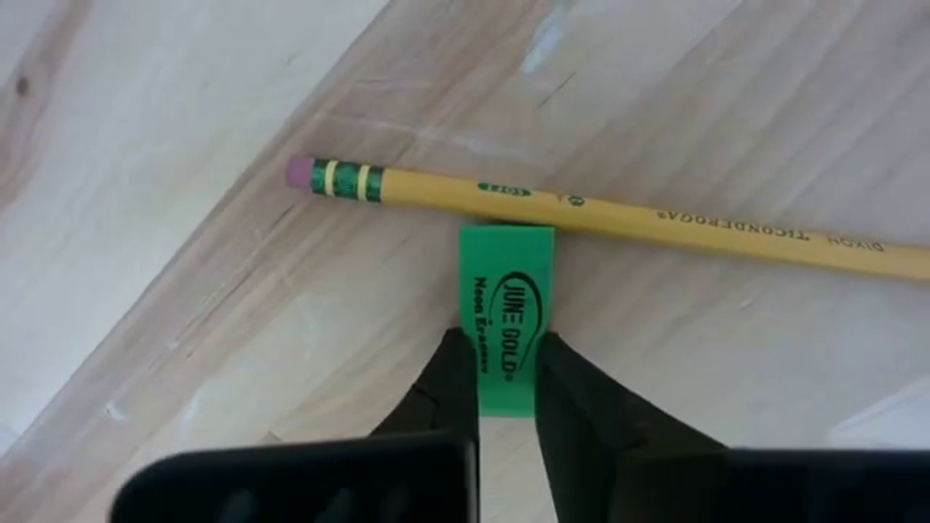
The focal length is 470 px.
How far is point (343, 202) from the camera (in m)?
0.09
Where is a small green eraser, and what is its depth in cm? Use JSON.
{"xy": [509, 252], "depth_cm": 8.8}
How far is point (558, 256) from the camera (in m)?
0.09
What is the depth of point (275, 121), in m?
0.09
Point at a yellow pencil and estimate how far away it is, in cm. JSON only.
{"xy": [334, 179], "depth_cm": 8.8}
